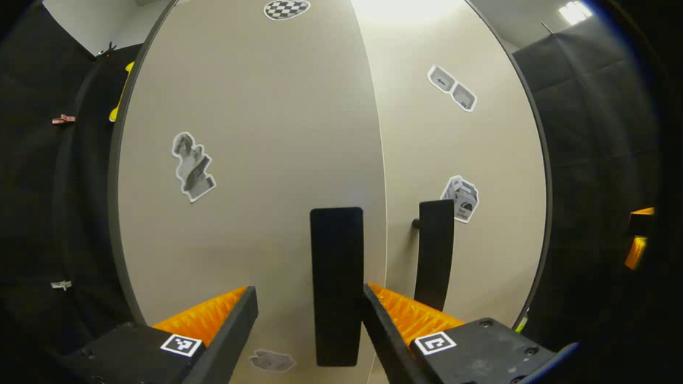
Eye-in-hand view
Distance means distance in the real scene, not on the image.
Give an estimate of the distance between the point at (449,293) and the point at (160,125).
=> About 33.8cm.
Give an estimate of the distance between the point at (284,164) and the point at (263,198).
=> About 3.2cm.
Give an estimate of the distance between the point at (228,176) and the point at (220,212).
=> About 3.2cm.
